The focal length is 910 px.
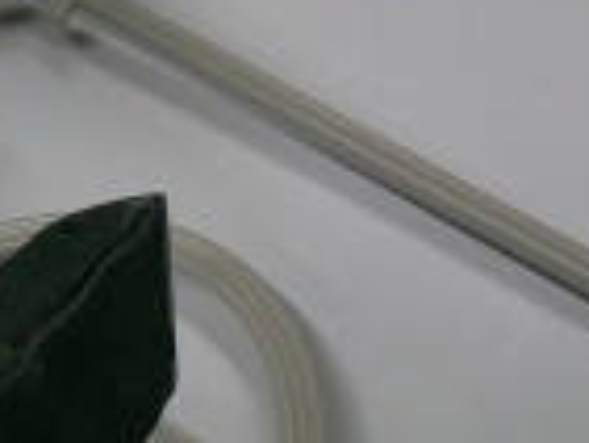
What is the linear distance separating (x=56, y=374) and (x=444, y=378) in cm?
14.2

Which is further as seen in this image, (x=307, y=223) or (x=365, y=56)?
(x=365, y=56)

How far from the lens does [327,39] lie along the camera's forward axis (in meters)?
0.297

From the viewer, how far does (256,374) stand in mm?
214

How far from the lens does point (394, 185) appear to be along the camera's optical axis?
9.81 inches

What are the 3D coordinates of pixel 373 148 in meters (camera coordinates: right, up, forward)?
(0.023, 0.021, 0.257)

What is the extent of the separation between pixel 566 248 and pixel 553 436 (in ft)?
0.172

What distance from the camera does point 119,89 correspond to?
0.957ft

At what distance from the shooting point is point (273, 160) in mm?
261

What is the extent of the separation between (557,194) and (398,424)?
80mm

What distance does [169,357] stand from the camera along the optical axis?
0.096m

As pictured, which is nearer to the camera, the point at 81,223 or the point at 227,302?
the point at 81,223

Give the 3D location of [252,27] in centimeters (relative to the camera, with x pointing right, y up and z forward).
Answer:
(-1.3, 6.5, 30.7)

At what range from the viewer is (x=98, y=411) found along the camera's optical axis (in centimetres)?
8.2

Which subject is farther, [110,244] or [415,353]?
[415,353]

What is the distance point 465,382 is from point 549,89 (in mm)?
106

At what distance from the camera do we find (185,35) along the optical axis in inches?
11.99
